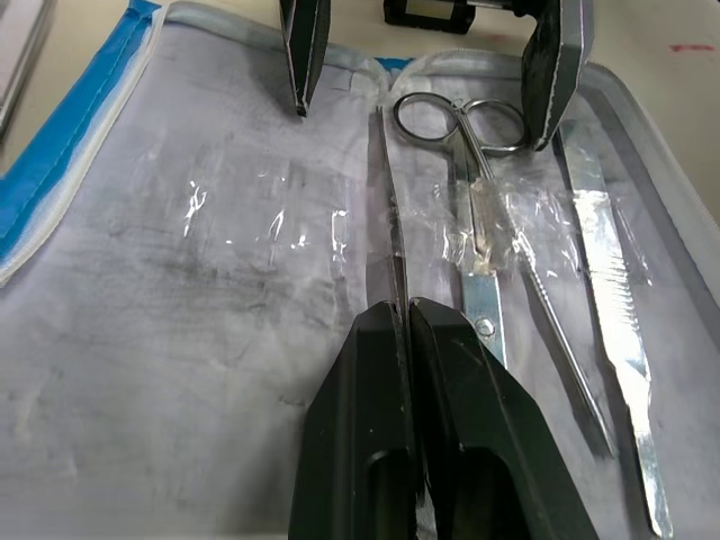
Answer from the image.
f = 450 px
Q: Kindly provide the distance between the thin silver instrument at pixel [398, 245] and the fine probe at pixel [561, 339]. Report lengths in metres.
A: 0.043 m.
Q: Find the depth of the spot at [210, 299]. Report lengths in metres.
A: 0.094 m.
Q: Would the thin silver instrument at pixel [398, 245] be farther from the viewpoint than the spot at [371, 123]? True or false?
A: False.
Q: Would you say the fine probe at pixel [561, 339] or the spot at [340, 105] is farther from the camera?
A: The spot at [340, 105].
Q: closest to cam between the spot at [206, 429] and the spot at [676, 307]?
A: The spot at [206, 429].
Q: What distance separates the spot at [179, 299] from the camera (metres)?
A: 0.093 m.
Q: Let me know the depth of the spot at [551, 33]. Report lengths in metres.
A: 0.130 m.
